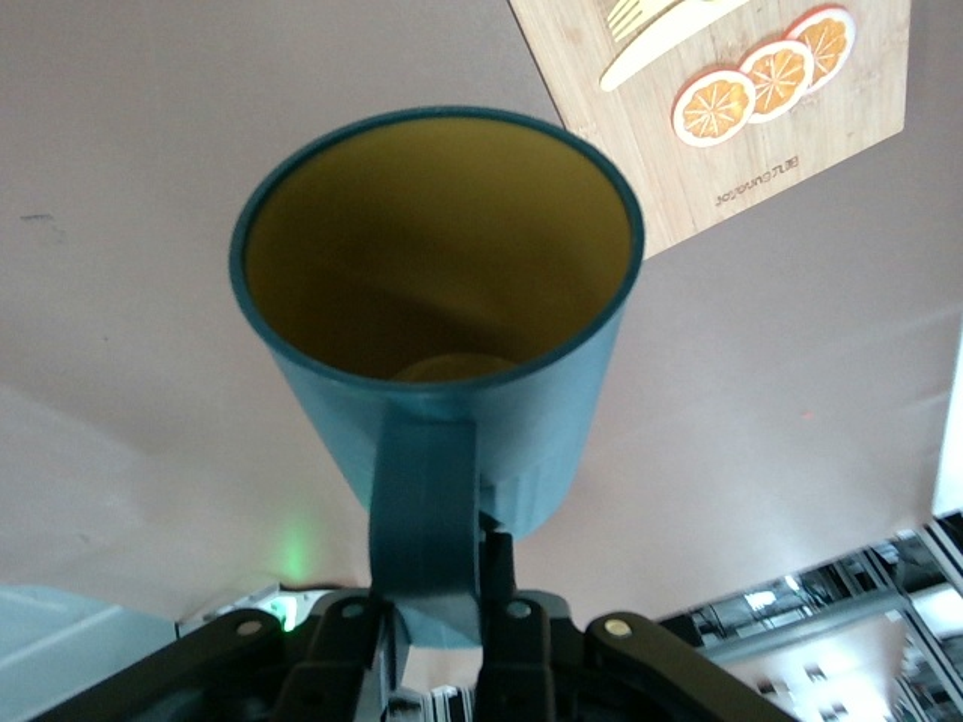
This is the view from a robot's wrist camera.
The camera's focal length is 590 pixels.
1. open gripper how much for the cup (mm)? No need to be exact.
71 mm, roughly.
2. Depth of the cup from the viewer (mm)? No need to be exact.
Depth: 174 mm.
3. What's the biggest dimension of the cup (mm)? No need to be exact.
Approximately 104 mm.
